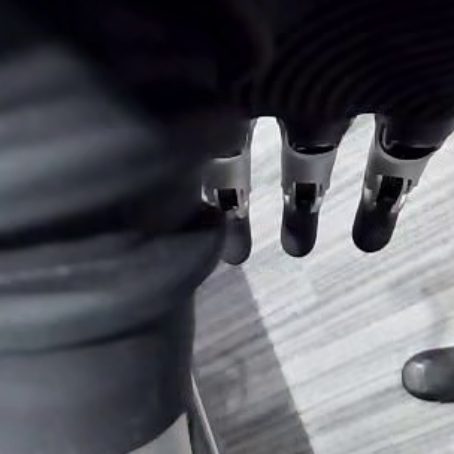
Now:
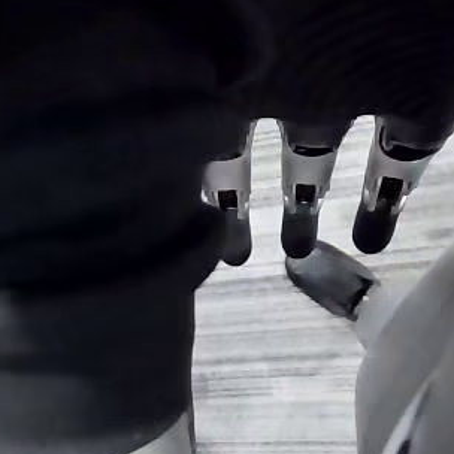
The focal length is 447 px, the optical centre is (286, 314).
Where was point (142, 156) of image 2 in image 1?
on the gripper
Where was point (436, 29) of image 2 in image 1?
on the gripper
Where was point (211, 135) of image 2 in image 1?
on the gripper
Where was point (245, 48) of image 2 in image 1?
on the gripper
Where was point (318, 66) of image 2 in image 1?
on the gripper
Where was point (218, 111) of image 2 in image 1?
on the gripper
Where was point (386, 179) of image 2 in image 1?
on the gripper
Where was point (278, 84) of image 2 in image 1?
on the gripper
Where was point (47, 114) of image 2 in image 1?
on the gripper
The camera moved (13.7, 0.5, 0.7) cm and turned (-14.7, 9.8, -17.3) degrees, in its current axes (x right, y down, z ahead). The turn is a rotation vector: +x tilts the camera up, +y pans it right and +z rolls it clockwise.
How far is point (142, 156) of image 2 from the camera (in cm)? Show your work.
Match in image 1: it moves with the camera, so can't triangulate
Depth: about 4.9 cm
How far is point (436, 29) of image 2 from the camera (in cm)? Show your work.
Match in image 1: it moves with the camera, so can't triangulate
Depth: about 6.5 cm
